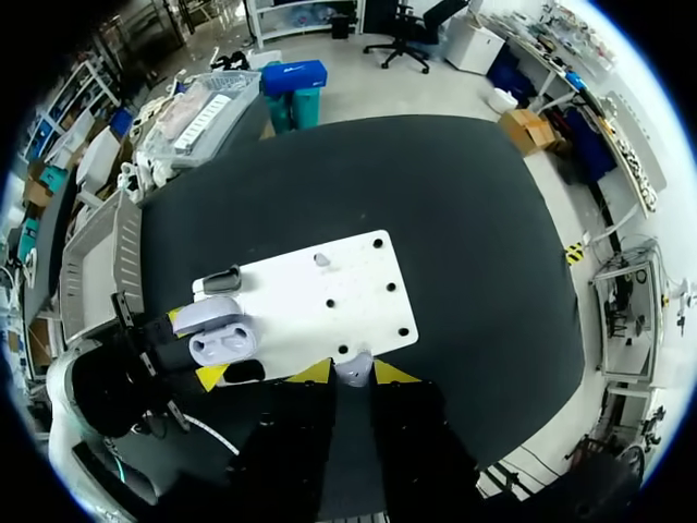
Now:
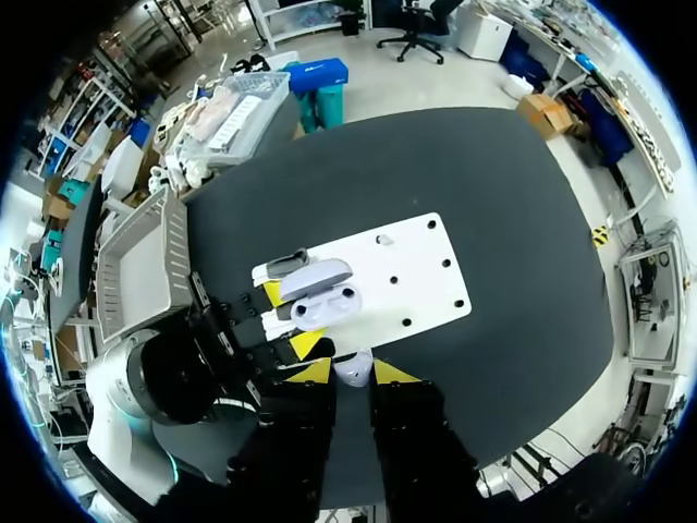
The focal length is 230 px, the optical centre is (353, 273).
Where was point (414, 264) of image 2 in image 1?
[354, 286]
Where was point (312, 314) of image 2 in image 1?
[209, 350]
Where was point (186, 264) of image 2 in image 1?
[137, 271]
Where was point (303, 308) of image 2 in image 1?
[200, 344]
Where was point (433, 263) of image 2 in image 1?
[377, 286]
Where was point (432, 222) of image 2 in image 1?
[379, 241]
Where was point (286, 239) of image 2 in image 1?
[227, 252]
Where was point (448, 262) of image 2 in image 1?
[393, 285]
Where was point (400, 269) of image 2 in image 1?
[338, 292]
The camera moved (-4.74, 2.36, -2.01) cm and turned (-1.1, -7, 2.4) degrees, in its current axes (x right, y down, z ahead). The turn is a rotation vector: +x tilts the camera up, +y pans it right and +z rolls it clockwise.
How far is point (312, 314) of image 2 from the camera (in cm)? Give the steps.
Same point in image 1: (209, 350)
Lens distortion: too large to triangulate
Depth by eye ~ 15.1 cm
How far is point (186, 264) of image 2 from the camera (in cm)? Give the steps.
Same point in image 1: (137, 271)
Lens distortion: too large to triangulate
Depth by eye ~ 34.6 cm
